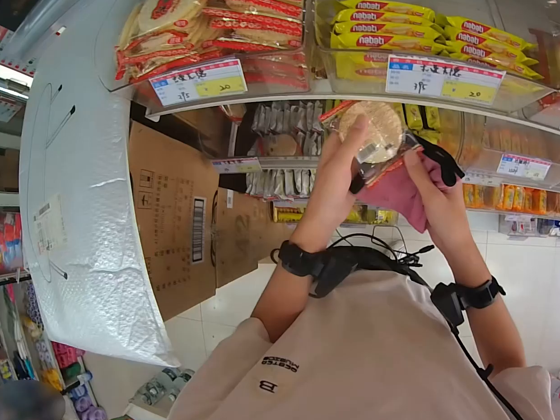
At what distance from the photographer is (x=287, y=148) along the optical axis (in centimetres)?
75.4

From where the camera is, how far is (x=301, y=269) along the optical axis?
13.62 inches

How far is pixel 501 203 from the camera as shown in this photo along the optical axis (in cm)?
65.1

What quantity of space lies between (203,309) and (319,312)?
5.118ft

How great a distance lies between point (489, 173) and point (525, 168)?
0.102m

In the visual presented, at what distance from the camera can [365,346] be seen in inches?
11.16

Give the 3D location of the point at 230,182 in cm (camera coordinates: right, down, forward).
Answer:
(-13.1, -7.3, 72.2)

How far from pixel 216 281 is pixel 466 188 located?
0.767 metres

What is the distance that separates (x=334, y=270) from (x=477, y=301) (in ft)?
0.662

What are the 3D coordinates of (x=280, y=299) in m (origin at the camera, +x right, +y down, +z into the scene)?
(-0.002, 0.119, 0.363)

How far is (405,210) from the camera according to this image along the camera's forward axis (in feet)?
1.103

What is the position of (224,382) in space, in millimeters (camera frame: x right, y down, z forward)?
(-67, 167, 239)

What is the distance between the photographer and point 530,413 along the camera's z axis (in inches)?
5.64

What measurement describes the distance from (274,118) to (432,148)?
54.2 cm

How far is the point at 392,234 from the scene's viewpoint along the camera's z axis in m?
1.430

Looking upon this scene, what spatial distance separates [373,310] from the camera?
0.369 m

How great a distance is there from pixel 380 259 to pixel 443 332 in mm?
258

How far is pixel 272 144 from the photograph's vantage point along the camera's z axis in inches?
29.41
